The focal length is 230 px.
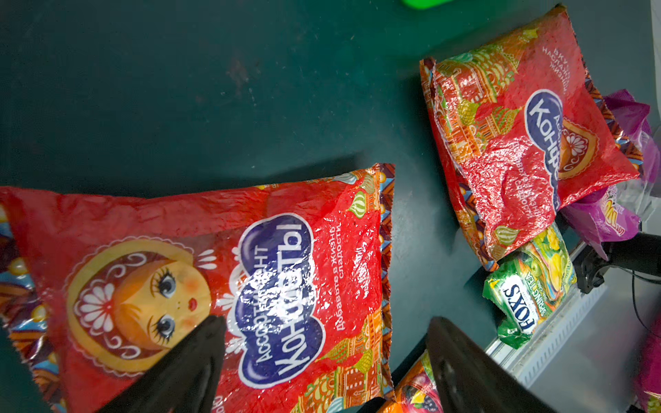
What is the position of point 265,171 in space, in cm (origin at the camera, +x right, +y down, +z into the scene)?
(-5.1, -2.2, 18.9)

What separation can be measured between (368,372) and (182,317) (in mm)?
167

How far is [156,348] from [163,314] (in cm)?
1.8

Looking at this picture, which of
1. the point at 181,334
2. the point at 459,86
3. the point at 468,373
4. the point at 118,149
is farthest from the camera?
the point at 459,86

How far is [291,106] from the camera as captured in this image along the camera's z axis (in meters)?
0.19

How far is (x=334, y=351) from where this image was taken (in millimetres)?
187

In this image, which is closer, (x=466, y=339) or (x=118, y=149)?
(x=466, y=339)

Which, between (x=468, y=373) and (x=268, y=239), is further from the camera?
(x=268, y=239)

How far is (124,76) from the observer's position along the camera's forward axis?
0.15 meters

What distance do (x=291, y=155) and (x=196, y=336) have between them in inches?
5.56

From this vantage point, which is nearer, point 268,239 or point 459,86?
point 268,239

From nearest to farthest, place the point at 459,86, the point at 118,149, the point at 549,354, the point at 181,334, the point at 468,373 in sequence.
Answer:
1. the point at 468,373
2. the point at 181,334
3. the point at 118,149
4. the point at 459,86
5. the point at 549,354

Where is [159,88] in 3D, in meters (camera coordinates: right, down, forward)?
(-0.115, -0.072, 0.158)

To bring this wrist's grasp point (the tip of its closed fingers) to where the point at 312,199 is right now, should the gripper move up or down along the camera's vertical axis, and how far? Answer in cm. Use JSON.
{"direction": "up", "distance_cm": 5.1}

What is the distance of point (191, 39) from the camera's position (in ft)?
0.53

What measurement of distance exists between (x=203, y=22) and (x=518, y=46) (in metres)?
0.28

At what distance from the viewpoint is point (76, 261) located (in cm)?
11.5

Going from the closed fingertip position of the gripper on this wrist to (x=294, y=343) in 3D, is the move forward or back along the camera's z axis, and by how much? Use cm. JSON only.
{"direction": "forward", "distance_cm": 6.8}

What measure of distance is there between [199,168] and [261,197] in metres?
0.05

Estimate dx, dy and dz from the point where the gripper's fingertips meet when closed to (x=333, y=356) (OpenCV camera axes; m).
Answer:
(0.005, 0.068, 0.094)

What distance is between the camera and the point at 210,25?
6.51 inches

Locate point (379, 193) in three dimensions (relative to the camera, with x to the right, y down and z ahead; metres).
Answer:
(0.046, -0.006, 0.204)

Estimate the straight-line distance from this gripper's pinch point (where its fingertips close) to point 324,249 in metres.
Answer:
0.07

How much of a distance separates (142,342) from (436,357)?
14.6cm

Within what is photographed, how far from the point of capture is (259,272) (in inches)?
5.70

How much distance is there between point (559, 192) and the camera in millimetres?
270

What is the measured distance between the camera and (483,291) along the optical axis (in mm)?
289
